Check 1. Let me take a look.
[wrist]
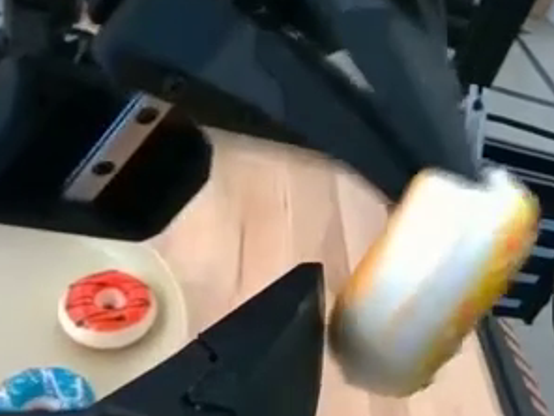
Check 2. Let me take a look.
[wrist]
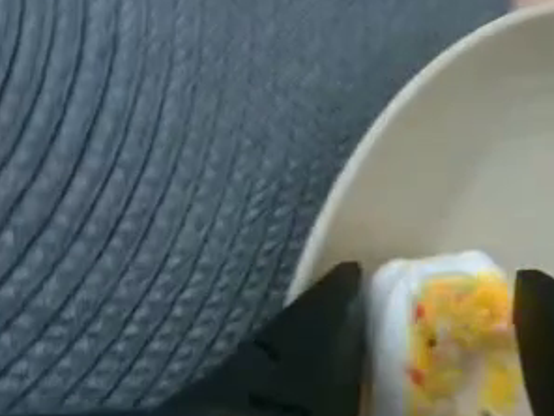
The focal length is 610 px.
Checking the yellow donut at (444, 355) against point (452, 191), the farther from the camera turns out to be point (452, 191).
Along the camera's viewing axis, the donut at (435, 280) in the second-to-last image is 9 centimeters out.
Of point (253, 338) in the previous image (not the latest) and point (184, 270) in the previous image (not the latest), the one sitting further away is point (184, 270) in the previous image (not the latest).
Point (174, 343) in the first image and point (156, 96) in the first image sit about 25 centimeters from each other.
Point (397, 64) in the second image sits 13 centimeters from the camera.
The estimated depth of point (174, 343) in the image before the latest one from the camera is 36 centimeters.
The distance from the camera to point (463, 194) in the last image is 13 centimeters.
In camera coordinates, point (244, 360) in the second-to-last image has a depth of 7 centimeters.
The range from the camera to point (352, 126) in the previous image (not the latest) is 11 centimeters.
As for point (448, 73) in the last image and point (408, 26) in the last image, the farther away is point (408, 26) in the last image.
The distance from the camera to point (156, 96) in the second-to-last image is 14 centimeters.
